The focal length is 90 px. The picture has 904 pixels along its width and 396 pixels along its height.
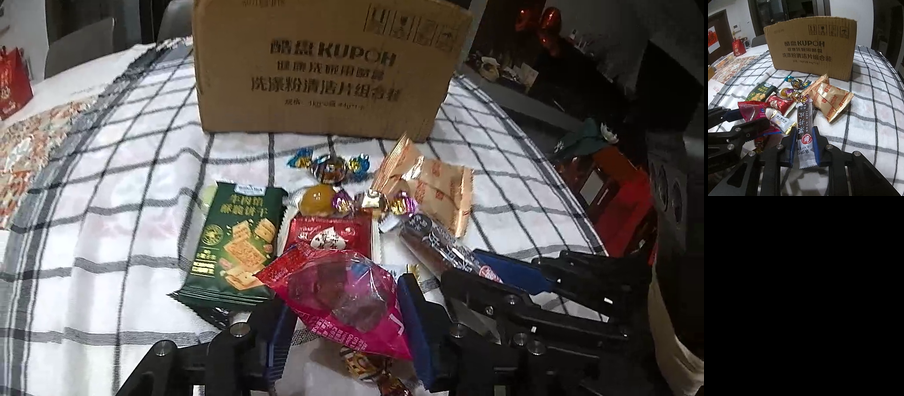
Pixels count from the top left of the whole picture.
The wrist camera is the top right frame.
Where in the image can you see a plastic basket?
(724, 61)

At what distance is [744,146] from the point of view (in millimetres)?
126

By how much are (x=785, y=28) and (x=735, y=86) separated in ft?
0.86

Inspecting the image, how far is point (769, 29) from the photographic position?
0.591 ft

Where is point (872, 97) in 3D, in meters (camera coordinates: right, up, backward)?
(0.154, 0.004, -0.176)

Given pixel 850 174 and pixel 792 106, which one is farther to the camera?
pixel 792 106

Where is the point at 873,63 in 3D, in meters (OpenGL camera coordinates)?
(0.283, 0.147, -0.292)

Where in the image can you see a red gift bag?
(738, 48)

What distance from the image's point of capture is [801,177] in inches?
3.63

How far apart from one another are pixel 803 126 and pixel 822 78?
104 mm

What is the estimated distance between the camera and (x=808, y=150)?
3.79 inches

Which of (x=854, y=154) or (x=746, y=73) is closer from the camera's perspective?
(x=854, y=154)

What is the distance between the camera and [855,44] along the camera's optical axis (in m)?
0.14

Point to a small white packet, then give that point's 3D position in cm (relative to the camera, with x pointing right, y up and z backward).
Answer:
(780, 120), at (-4.3, -3.8, -15.0)

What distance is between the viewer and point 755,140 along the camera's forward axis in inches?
4.63

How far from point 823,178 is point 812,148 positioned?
0.05 m

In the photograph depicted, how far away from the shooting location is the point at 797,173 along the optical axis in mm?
97

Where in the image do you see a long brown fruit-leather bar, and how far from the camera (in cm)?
[804, 123], 12.3 cm

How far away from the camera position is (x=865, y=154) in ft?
0.34

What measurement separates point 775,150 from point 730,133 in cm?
5.0

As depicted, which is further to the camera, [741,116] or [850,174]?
[741,116]
